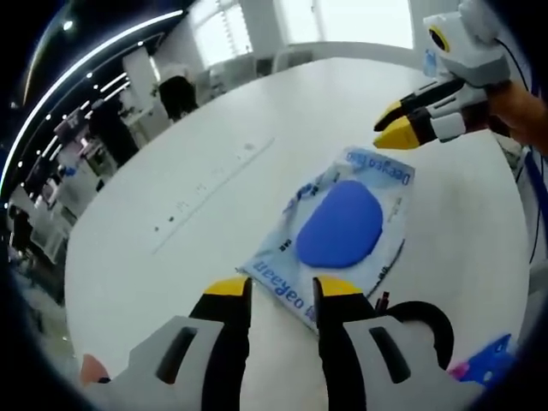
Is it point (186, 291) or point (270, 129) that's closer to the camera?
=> point (186, 291)
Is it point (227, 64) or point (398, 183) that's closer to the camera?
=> point (398, 183)
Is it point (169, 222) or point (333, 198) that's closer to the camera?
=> point (333, 198)
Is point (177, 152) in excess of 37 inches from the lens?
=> no
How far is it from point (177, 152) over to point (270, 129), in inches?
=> 10.2
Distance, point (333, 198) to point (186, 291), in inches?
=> 8.0
